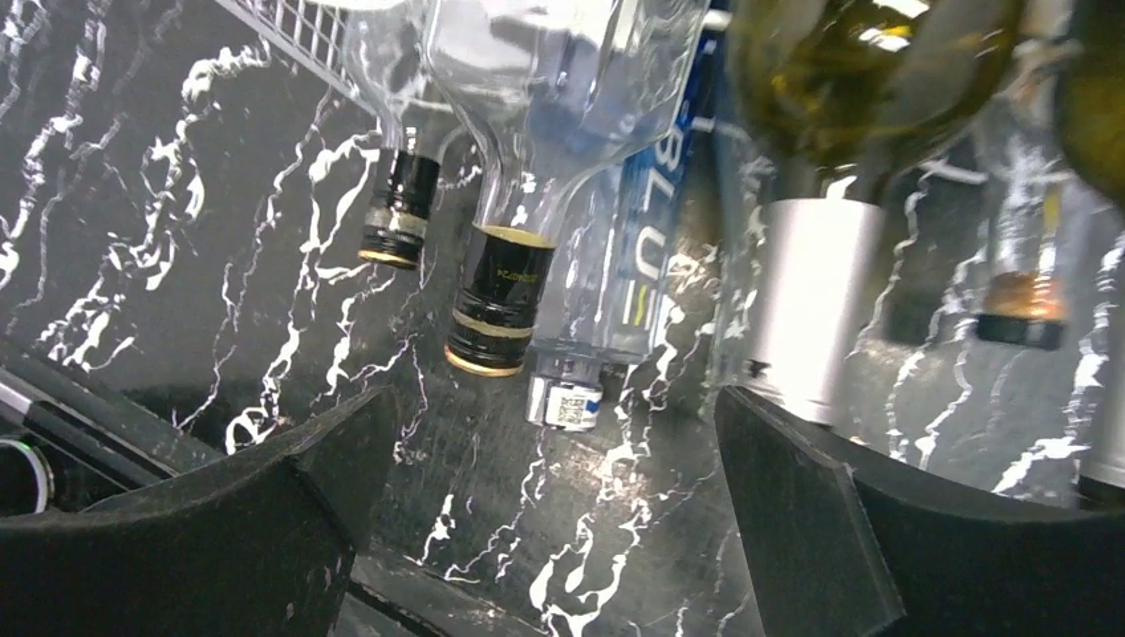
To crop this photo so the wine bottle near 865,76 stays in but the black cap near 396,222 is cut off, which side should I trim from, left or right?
left

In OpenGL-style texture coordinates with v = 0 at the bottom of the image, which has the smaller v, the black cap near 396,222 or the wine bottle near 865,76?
the black cap

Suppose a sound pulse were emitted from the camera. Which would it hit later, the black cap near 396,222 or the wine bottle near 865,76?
the black cap

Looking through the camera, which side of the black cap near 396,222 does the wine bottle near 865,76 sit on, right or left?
right

